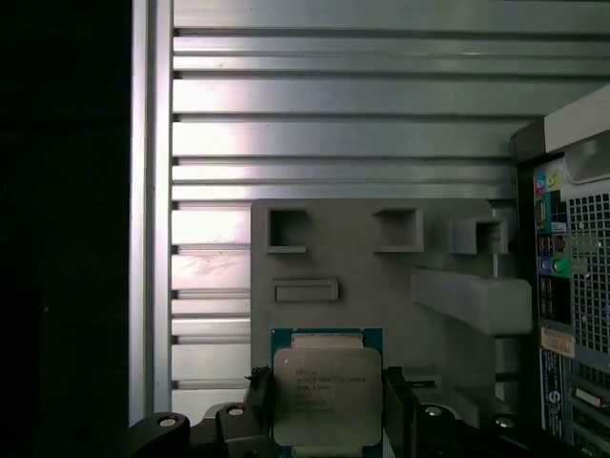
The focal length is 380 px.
camera depth of pixel x=253, y=245	33.3 centimeters
distance camera to pixel x=21, y=36	116.2 centimeters
pixel x=51, y=68 observed depth	116.2 centimeters
pixel x=400, y=48–pixel x=253, y=245 distance	22.9 centimeters
real distance pixel x=425, y=42 to pixel x=51, y=68	125.3 centimeters
dist pixel x=21, y=36 to pixel x=519, y=20	140.8 centimeters
pixel x=519, y=20 distance from viewpoint	35.6 centimeters
pixel x=336, y=121 distance from viewpoint	34.7 centimeters
